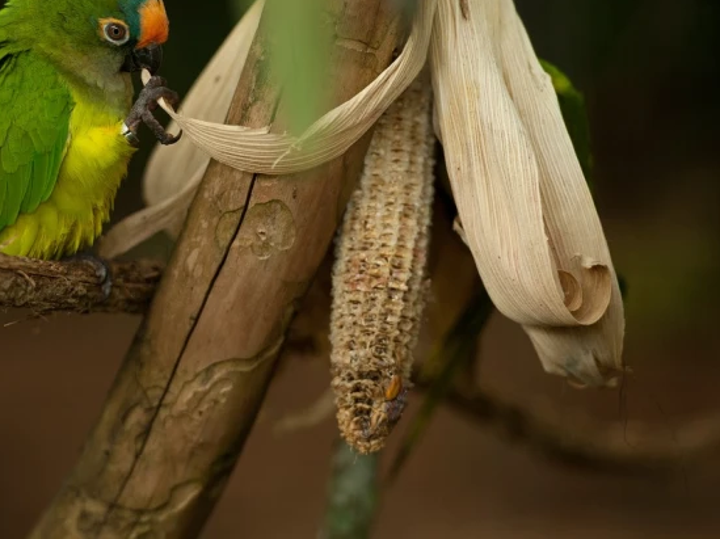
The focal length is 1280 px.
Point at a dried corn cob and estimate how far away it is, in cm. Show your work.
Location: (382, 273)
Edges: (358, 449), (419, 79)
Apparent size = √((419 − 358)² + (449 − 79)²) = 375 px
True size ≈ 14.0 cm
Distance from the camera = focal length × true size / apparent size = 1280 × 14.0 / 375 = 47.8 cm
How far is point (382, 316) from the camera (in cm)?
47.6
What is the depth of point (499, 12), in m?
0.497
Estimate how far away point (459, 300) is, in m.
0.546
